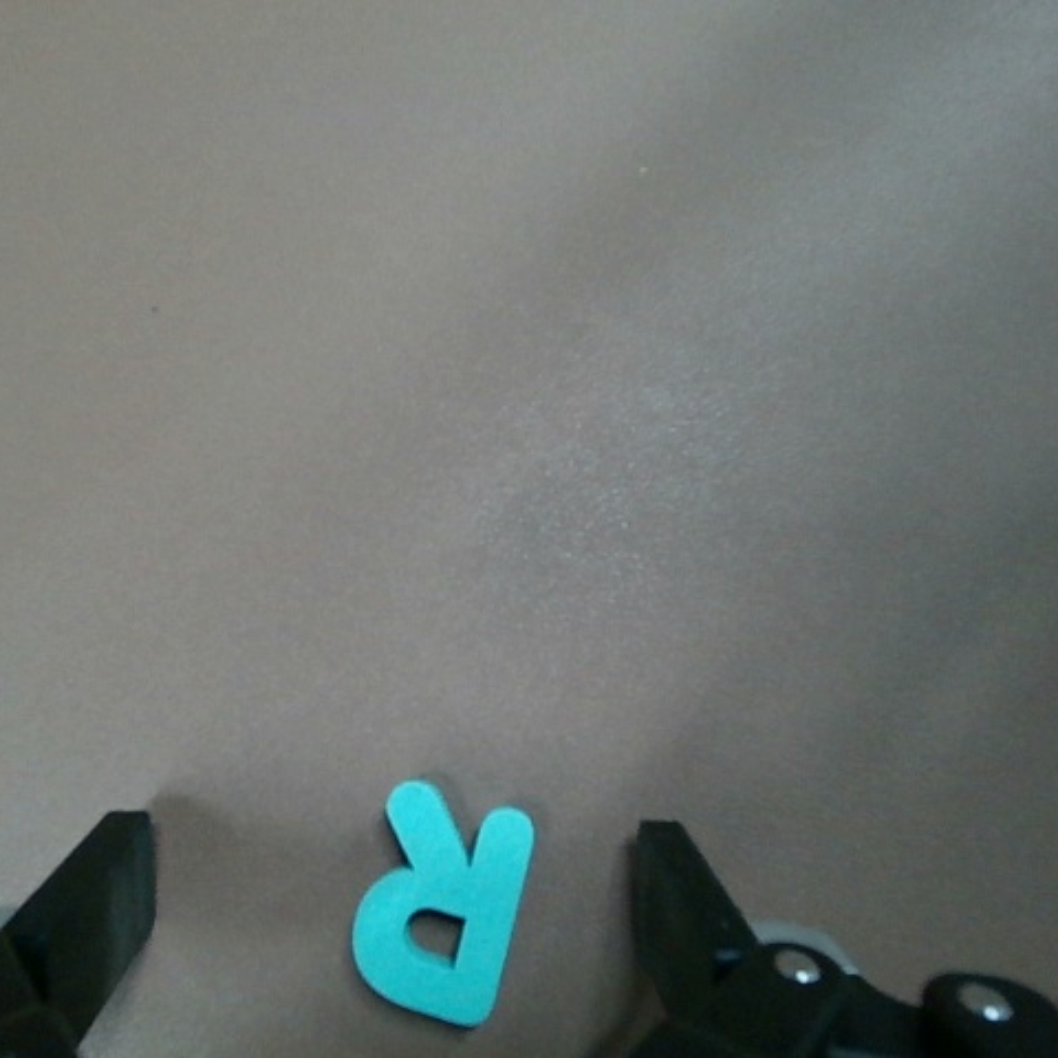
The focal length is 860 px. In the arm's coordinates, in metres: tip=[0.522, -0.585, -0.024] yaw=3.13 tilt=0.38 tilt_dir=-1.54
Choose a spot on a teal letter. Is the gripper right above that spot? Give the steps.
Teal letter: at (474, 891)
Spot straight below the gripper: (396, 861)
Offset right in the picture ~ 0.015 m
Offset up in the picture ~ -0.003 m
Picture right, in the arm's axes = (cos(yaw), sin(yaw)) = (cos(3.13), sin(3.13)) = (-1.000, 0.012)
Picture up, in the arm's axes = (-sin(yaw), cos(yaw)) = (-0.012, -1.000)
Move = offset right * picture right + offset up * picture up = 0.015 * (-1.000, 0.012) + (-0.003) * (-0.012, -1.000) = (-0.015, 0.003) m
Target = tip + move = (0.522, -0.585) + (-0.015, 0.003) = (0.507, -0.582) m
Length of the move = sqrt((-0.015)**2 + 0.003**2) = 0.015 m
Lined up (within 0.02 m)? 0.015 < 0.02, so yes
